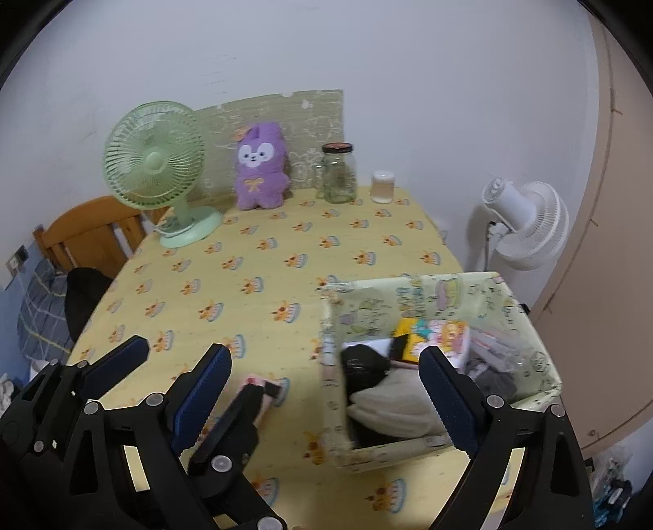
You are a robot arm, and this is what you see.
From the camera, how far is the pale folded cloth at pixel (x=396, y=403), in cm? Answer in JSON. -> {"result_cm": 14.3}
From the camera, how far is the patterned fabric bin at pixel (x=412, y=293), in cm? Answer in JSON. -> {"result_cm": 23.5}
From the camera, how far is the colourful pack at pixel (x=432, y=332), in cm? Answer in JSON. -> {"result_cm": 21.5}
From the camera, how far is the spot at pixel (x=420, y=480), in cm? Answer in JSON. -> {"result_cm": 16.4}
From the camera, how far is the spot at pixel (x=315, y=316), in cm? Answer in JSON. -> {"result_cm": 33.0}
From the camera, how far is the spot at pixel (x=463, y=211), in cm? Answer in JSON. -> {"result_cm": 71.9}
